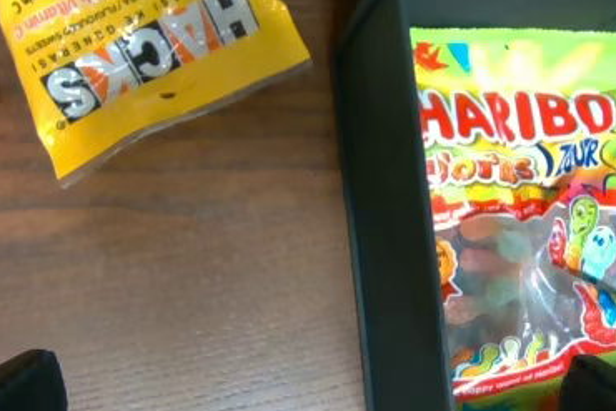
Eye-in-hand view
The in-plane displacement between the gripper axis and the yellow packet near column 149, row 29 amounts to 63 mm left and 36 mm up.
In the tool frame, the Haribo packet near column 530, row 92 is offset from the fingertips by 101 mm right, 5 mm up and 169 mm forward.
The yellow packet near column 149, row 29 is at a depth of 215 mm.
